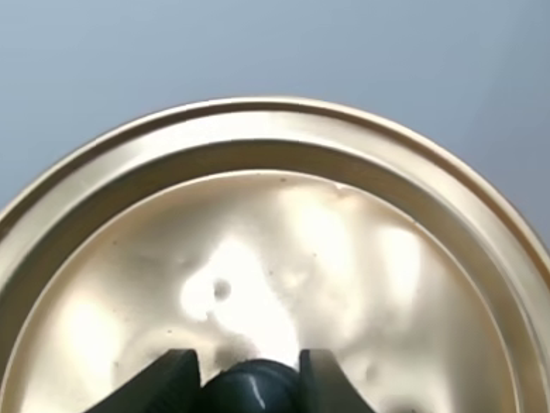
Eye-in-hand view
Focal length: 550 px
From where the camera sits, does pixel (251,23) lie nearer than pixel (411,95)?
Yes.
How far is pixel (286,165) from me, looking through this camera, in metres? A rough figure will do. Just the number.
0.16
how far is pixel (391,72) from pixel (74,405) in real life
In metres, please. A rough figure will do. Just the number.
0.30
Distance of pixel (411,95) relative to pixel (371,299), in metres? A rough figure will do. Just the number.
0.27
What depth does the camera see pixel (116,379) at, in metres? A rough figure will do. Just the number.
0.15
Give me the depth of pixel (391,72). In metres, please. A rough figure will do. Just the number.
0.38
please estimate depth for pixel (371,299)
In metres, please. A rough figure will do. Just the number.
0.15
